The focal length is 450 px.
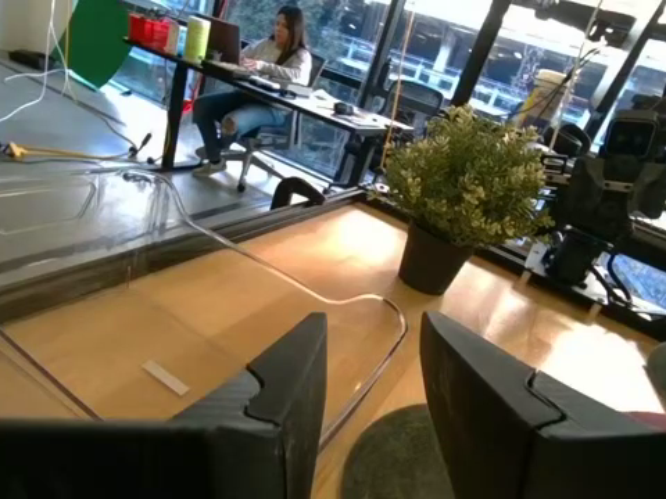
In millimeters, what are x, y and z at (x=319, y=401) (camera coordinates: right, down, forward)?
(-3, 30, 88)

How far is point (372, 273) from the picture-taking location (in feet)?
1.93

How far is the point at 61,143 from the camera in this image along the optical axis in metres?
2.90

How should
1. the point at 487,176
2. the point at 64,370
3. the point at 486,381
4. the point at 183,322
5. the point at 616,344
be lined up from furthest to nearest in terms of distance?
the point at 616,344 → the point at 487,176 → the point at 183,322 → the point at 64,370 → the point at 486,381

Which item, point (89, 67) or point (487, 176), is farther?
point (89, 67)

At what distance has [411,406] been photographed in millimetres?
369

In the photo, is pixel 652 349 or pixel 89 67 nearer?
pixel 652 349

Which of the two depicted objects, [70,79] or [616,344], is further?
[70,79]

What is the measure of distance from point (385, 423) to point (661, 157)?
18.81 inches

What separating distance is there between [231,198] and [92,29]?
6.061ft

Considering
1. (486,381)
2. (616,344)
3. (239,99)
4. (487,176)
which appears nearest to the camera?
(486,381)

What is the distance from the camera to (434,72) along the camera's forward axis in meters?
3.37

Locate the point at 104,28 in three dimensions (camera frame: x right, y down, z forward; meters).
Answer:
(-1.738, -1.682, 3.353)

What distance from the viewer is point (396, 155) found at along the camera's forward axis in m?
0.54

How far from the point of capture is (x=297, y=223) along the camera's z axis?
26.23 inches

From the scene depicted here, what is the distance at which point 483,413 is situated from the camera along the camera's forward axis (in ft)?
0.23

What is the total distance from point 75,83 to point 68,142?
4.550ft

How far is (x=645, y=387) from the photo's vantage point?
0.53 meters

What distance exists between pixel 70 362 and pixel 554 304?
637 millimetres

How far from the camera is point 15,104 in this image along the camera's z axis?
10.705 feet

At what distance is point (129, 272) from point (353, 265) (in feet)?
0.92

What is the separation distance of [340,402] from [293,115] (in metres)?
2.79

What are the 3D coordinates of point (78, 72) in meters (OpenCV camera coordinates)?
(-2.066, -1.433, 3.565)
